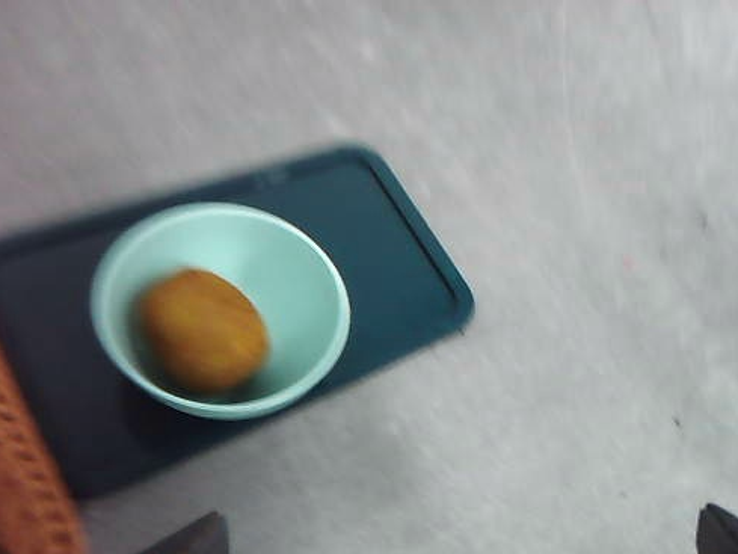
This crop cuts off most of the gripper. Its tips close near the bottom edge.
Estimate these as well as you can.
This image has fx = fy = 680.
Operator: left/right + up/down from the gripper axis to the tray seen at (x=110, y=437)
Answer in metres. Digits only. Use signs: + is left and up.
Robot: 0.187, -0.092
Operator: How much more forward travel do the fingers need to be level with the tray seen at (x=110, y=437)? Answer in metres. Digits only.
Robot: 0.220
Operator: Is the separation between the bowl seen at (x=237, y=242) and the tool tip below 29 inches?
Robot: Yes.
